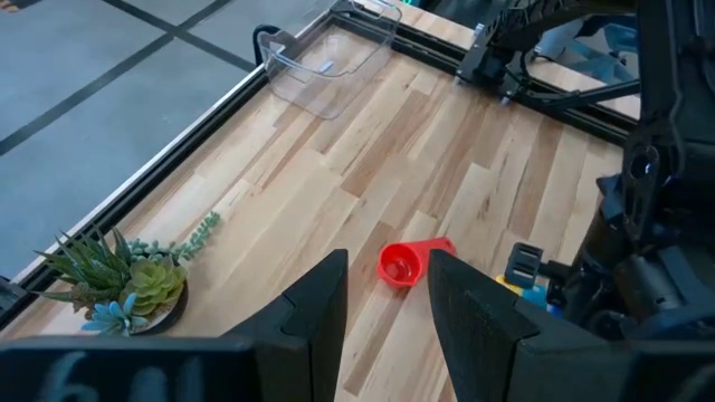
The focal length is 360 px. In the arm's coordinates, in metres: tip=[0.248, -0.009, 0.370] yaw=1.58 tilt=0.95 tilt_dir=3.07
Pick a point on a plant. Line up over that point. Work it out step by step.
Plant: at (113, 322)
Where the gripper would land: below the image
Offset right in the image ~ -0.227 m
Offset up in the image ~ 0.059 m
Image right, in the arm's axes = (cos(yaw), sin(yaw)) = (cos(1.58), sin(1.58)) = (-0.009, 1.000)
Image up, in the arm's axes = (-sin(yaw), cos(yaw)) = (-1.000, -0.009)
Move = offset right * image right + offset up * image up = -0.227 * (-0.009, 1.000) + 0.059 * (-1.000, -0.009) = (-0.057, -0.228) m
Target = tip + move = (0.248, -0.009) + (-0.057, -0.228) = (0.191, -0.237) m
Distance to move = sqrt((-0.057)**2 + (-0.228)**2) = 0.235 m
Lined up to begin with (within 0.02 m)? 0.235 >= 0.02, so no
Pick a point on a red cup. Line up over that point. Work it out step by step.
Red cup: at (403, 262)
Where the gripper would land: below the image
Offset right in the image ~ 0.092 m
Offset up in the image ~ 0.175 m
Image right, in the arm's axes = (cos(yaw), sin(yaw)) = (cos(1.58), sin(1.58)) = (-0.009, 1.000)
Image up, in the arm's axes = (-sin(yaw), cos(yaw)) = (-1.000, -0.009)
Move = offset right * image right + offset up * image up = 0.092 * (-0.009, 1.000) + 0.175 * (-1.000, -0.009) = (-0.176, 0.090) m
Target = tip + move = (0.248, -0.009) + (-0.176, 0.090) = (0.072, 0.081) m
Distance to move = sqrt((-0.176)**2 + 0.090**2) = 0.198 m
Lined up to begin with (within 0.02 m)? 0.198 >= 0.02, so no
